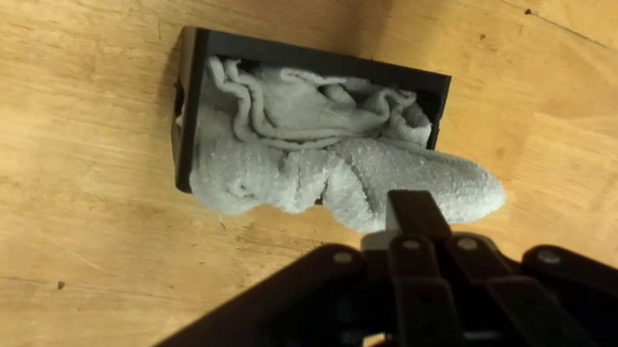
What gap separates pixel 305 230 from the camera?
1.353 ft

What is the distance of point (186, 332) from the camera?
9.5cm

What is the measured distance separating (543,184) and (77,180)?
0.405 m

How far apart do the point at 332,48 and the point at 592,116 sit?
0.270 m

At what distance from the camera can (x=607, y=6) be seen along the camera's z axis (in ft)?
1.415

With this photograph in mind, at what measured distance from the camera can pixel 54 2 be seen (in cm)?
31.5

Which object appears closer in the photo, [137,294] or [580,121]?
[137,294]

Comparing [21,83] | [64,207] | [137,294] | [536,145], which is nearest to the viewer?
[21,83]

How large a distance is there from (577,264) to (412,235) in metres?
0.040

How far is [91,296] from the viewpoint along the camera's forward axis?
0.377m

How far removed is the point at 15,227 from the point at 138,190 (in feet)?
0.275

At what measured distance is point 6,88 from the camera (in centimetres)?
32.2

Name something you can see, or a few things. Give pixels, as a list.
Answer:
- box [323,54]

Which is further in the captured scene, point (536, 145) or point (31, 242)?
point (536, 145)

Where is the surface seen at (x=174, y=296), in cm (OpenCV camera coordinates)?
(-10.6, 9.8, 39.6)

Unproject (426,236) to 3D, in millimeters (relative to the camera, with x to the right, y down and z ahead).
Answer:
(32, 17, 135)

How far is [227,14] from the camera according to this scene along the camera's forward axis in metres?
0.346

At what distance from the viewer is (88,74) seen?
13.10 inches
